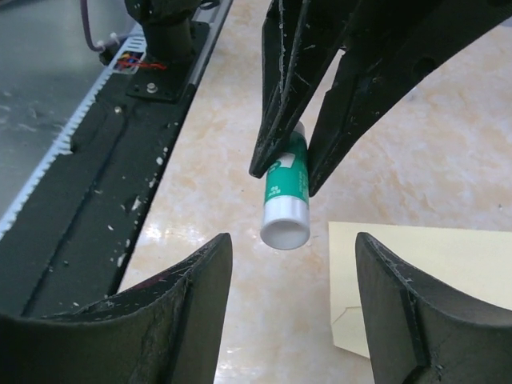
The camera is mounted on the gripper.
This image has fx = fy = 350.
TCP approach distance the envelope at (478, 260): 10.1 cm
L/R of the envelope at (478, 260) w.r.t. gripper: right
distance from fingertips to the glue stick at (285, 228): 1.8 cm
